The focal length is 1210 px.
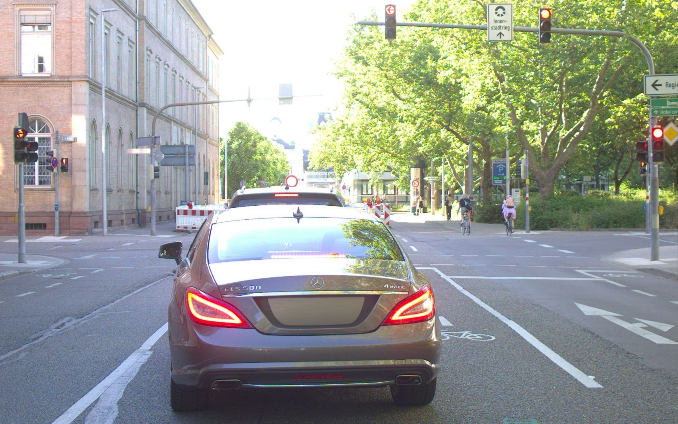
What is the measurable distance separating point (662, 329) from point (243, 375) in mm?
8171

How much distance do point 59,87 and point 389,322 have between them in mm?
40446

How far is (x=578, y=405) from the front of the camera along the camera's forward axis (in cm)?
892

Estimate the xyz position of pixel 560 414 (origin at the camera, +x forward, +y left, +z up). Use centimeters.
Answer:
(853, -158, -145)

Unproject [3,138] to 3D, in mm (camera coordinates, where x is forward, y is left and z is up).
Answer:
(46232, 12726, 2636)

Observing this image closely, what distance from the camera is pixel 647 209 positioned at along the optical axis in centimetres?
4982

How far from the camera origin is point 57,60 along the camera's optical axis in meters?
46.8

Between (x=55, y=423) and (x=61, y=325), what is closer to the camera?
(x=55, y=423)

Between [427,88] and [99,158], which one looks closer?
[99,158]

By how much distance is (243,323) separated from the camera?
24.1 ft

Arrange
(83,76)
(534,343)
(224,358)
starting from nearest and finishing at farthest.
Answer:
(224,358), (534,343), (83,76)

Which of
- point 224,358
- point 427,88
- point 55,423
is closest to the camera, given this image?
point 224,358

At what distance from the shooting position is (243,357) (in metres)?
7.40

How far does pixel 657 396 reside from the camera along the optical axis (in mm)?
9374

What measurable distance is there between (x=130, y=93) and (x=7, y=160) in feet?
26.6

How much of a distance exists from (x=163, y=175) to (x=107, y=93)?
13253mm

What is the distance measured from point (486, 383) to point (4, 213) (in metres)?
38.9

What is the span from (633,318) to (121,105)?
3877 cm

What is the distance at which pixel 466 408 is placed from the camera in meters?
8.71

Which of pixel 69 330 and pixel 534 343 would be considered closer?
pixel 534 343

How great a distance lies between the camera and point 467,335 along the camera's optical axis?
521 inches

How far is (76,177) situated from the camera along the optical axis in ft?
152

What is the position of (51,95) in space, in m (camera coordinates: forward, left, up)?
(46.25, 10.92, 4.25)
